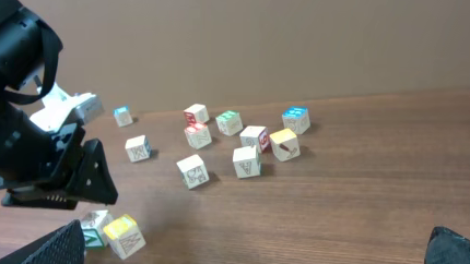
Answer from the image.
the white cube at x=191, y=167 fingertip range: 0.37 m
end effector to the baseball cube at x=284, y=140 axial: 0.34 m
the airplane cube at x=245, y=156 from gripper fingertips: 0.36 m
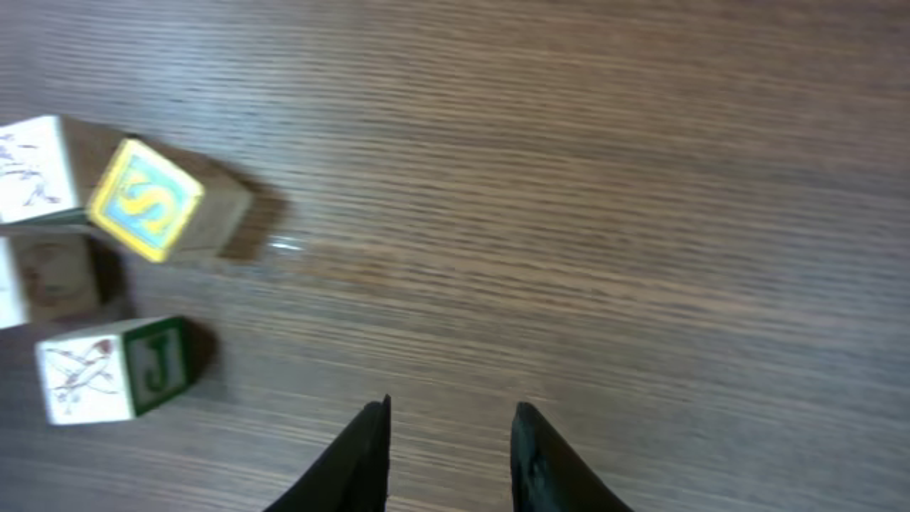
the aeroplane cube at x=59, y=148 fingertip range: 0.15 m
end effector to the numbered cube at x=111, y=367 axial: 0.05 m
